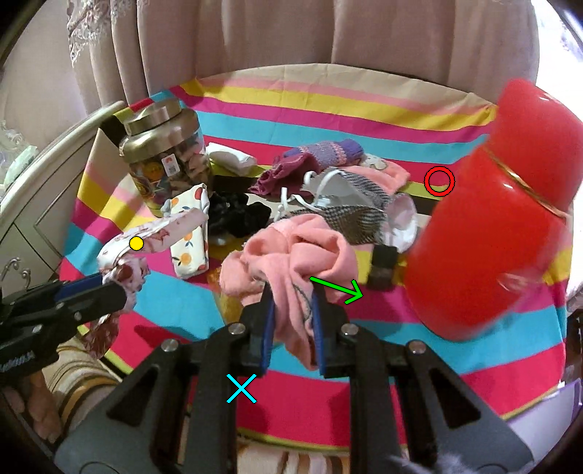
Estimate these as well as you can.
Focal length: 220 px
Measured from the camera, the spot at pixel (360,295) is 0.220 m away.
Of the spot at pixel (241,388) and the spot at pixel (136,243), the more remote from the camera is the spot at pixel (241,388).
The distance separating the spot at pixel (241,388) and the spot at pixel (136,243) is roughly 0.152 m.
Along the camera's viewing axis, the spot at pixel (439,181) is 0.345 m out.
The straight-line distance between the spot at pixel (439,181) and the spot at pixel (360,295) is 0.282 m.
